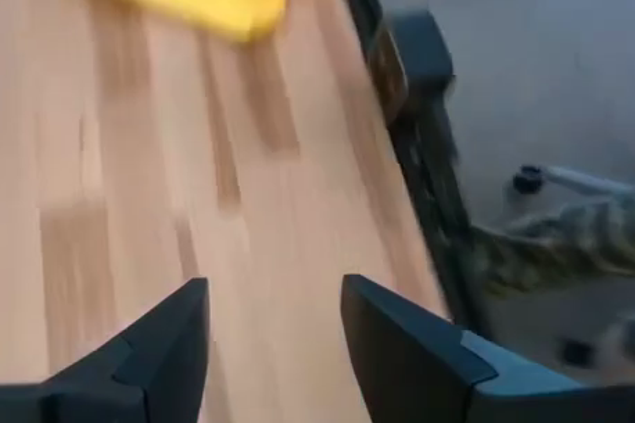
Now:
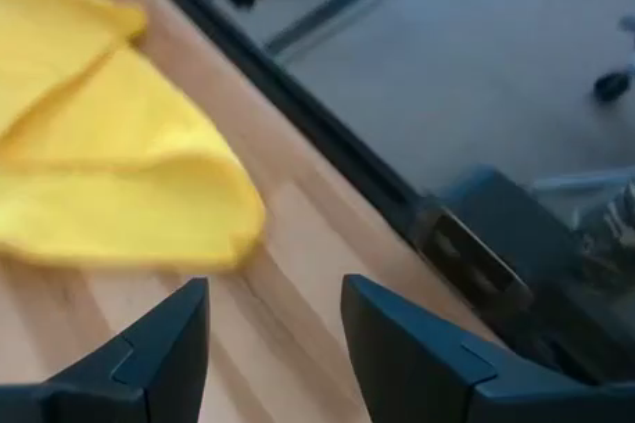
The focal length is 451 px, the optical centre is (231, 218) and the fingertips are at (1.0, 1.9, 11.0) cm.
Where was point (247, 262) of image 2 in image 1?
[256, 42]
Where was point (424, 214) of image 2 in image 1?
[379, 32]
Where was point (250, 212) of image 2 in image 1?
out of view
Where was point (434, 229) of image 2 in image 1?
[380, 47]
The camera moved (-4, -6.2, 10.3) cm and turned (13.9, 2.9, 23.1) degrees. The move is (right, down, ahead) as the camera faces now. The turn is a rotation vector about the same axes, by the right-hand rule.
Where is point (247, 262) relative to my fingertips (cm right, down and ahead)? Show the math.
Match in image 1: (256, 42)
Lens distortion: small
With the camera's turn undone = (256, 42) rotated by (-13.9, -2.9, -23.1) degrees = (187, 165)
Shift in y = 165 - 262 = -97 px
Pixels from centre = 165 - 218 = -53 px
Depth = (focal length × move down - pixels from centre × move ahead) / shift = (451 × (-6.2) - (-53) × 10.3) / (-97) = (-2796.2 - (-545.9)) / (-97) = -2250.3 / (-97) = 23.2 cm
Right of the camera = (x - centre x) × depth / focal length = (247 - 231) × 23.2 / 451 = 0.8 cm
Down from the camera = (y - centre y) × depth / focal length = (262 - 218) × 23.2 / 451 = 2.3 cm
From the fingertips = (right, down, depth) - fingertips = (0.8, 2.3, 23.2) - (1.0, 1.9, 11.0) = (-0.2, 0.4, 12.2) cm
Between the fingers? no
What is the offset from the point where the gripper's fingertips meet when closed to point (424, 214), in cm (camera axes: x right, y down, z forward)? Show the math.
Match in image 1: (379, 32)
Lens distortion: small
With the camera's turn undone = (379, 32) rotated by (-13.9, -2.9, -23.1) degrees = (288, 115)
Shift in x = 288 - 424 = -136 px
Pixels from centre = 288 - 231 = 57 px
Depth = (focal length × move right - pixels from centre × move ahead) / shift = (451 × (-4) - 57 × 10.3) / (-136) = (-1804 - 587.1) / (-136) = -2391.1 / (-136) = 17.6 cm
Right of the camera = (x - centre x) × depth / focal length = (424 - 231) × 17.6 / 451 = 7.5 cm
Down from the camera = (y - centre y) × depth / focal length = (214 - 218) × 17.6 / 451 = -0.2 cm
From the fingertips = (right, down, depth) - fingertips = (7.5, -0.2, 17.6) - (1.0, 1.9, 11.0) = (6.5, -2.1, 6.6) cm
Between the fingers? no
